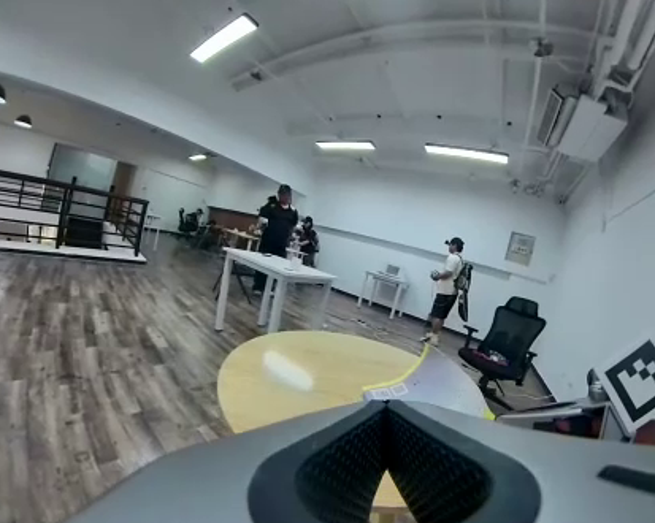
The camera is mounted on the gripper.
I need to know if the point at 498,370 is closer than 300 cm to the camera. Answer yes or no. yes
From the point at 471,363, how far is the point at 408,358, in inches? 52 in
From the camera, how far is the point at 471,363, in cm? 153 cm
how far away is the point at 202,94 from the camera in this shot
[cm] 369 cm
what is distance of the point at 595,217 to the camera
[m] 1.84 m
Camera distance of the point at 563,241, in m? 2.92 m
